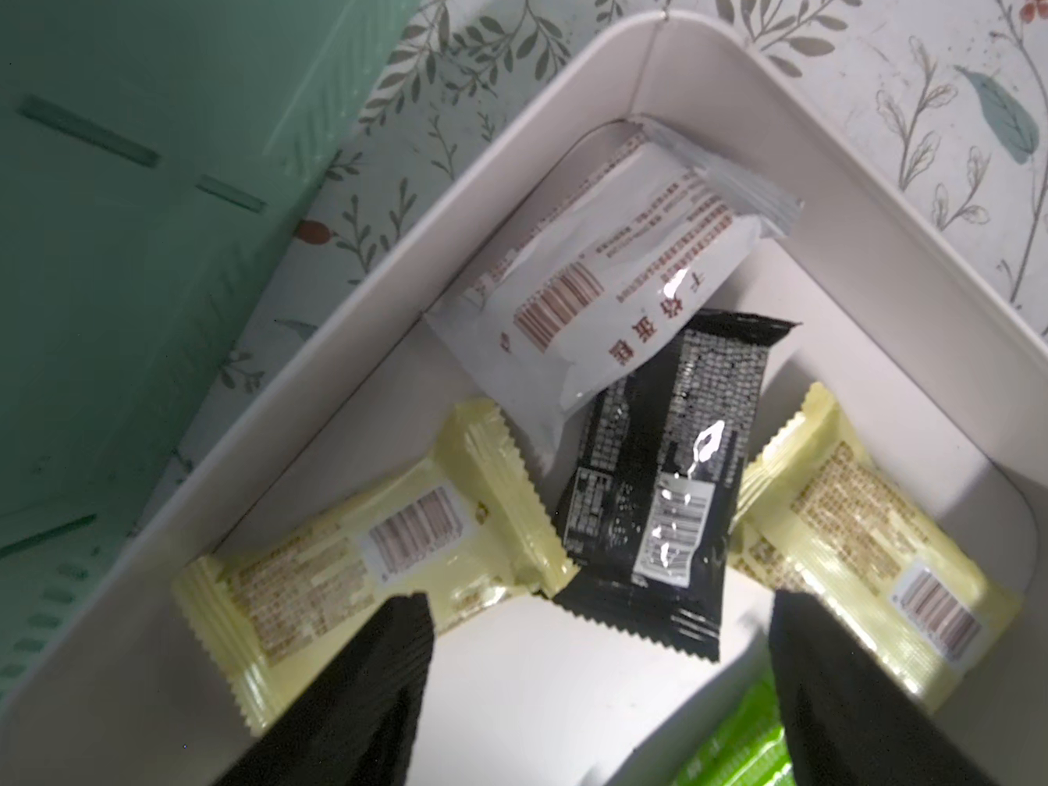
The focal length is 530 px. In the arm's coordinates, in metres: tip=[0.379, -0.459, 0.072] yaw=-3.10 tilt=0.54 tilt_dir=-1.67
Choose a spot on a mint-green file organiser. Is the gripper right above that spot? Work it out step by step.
Mint-green file organiser: pixel (89, 219)
Where the gripper would land: (579, 544)
Offset right in the image ≈ -0.082 m
Offset up in the image ≈ 0.065 m
Image right, in the arm's axes = (cos(yaw), sin(yaw)) = (cos(-3.10), sin(-3.10)) = (-0.999, -0.042)
Image up, in the arm's axes = (-sin(yaw), cos(yaw)) = (0.042, -0.999)
Move = offset right * image right + offset up * image up = -0.082 * (-0.999, -0.042) + 0.065 * (0.042, -0.999) = (0.085, -0.061) m
New position = tip + move = (0.379, -0.459) + (0.085, -0.061) = (0.464, -0.520) m
Length of the move = sqrt(0.085^2 + (-0.061)^2) = 0.105 m
Lined up (within 0.02 m)? 0.105 >= 0.02, so no
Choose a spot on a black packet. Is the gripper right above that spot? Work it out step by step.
Black packet: pixel (662, 489)
Where the gripper would land: (579, 544)
Offset right in the image ≈ 0.022 m
Offset up in the image ≈ 0.013 m
Image right, in the arm's axes = (cos(yaw), sin(yaw)) = (cos(-3.10), sin(-3.10)) = (-0.999, -0.042)
Image up, in the arm's axes = (-sin(yaw), cos(yaw)) = (0.042, -0.999)
Move = offset right * image right + offset up * image up = 0.022 * (-0.999, -0.042) + 0.013 * (0.042, -0.999) = (-0.021, -0.014) m
New position = tip + move = (0.379, -0.459) + (-0.021, -0.014) = (0.358, -0.473) m
Length of the move = sqrt((-0.021)^2 + (-0.014)^2) = 0.025 m
Lined up (within 0.02 m)? 0.025 >= 0.02, so no
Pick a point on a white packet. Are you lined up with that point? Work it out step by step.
White packet: pixel (598, 284)
Where the gripper would land: (579, 544)
Offset right in the image ≈ 0.005 m
Offset up in the image ≈ 0.062 m
Image right, in the arm's axes = (cos(yaw), sin(yaw)) = (cos(-3.10), sin(-3.10)) = (-0.999, -0.042)
Image up, in the arm's axes = (-sin(yaw), cos(yaw)) = (0.042, -0.999)
Move = offset right * image right + offset up * image up = 0.005 * (-0.999, -0.042) + 0.062 * (0.042, -0.999) = (-0.002, -0.062) m
New position = tip + move = (0.379, -0.459) + (-0.002, -0.062) = (0.377, -0.521) m
Length of the move = sqrt((-0.002)^2 + (-0.062)^2) = 0.062 m
Lined up (within 0.02 m)? 0.062 >= 0.02, so no
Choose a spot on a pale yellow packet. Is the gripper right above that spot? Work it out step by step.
Pale yellow packet: pixel (364, 562)
Where the gripper would land: (579, 544)
Offset right in the image ≈ -0.055 m
Offset up in the image ≈ -0.004 m
Image right, in the arm's axes = (cos(yaw), sin(yaw)) = (cos(-3.10), sin(-3.10)) = (-0.999, -0.042)
Image up, in the arm's axes = (-sin(yaw), cos(yaw)) = (0.042, -0.999)
Move = offset right * image right + offset up * image up = -0.055 * (-0.999, -0.042) + (-0.004) * (0.042, -0.999) = (0.055, 0.006) m
New position = tip + move = (0.379, -0.459) + (0.055, 0.006) = (0.434, -0.453) m
Length of the move = sqrt(0.055^2 + 0.006^2) = 0.055 m
Lined up (within 0.02 m)? 0.055 >= 0.02, so no
